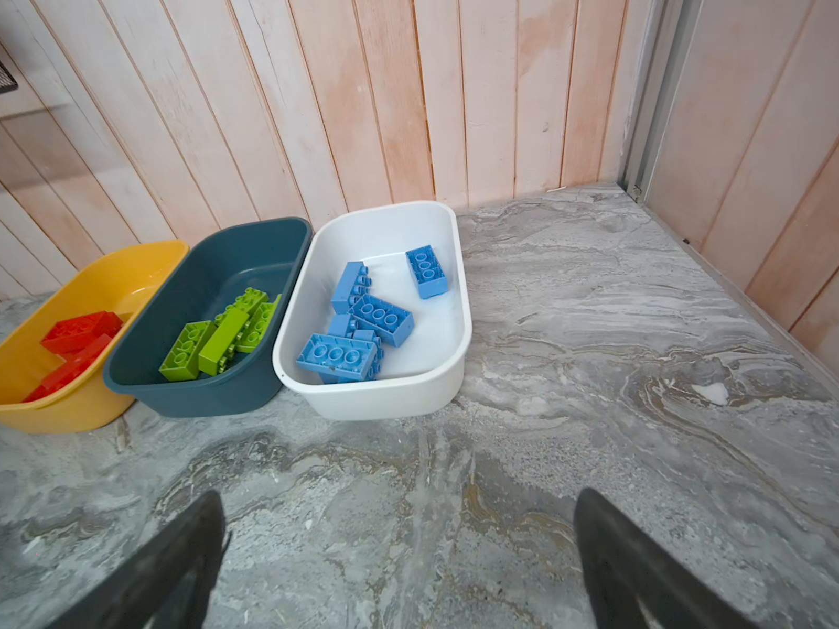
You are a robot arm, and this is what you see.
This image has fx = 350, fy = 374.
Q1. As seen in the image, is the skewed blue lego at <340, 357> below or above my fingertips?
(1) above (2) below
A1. 1

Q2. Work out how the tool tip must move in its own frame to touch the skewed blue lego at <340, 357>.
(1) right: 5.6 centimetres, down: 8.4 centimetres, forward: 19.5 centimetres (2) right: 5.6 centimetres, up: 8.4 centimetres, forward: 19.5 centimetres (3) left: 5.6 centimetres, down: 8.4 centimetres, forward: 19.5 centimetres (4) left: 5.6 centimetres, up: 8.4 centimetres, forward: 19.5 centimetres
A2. 3

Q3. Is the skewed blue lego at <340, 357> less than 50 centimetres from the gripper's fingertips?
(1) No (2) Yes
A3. 2

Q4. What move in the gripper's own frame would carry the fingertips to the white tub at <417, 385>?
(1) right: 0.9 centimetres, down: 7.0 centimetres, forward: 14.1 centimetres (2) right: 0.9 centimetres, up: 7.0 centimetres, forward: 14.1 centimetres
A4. 1

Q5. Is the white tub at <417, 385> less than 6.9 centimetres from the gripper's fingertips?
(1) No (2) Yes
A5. 1

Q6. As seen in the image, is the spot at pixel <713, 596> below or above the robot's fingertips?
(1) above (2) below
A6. 2

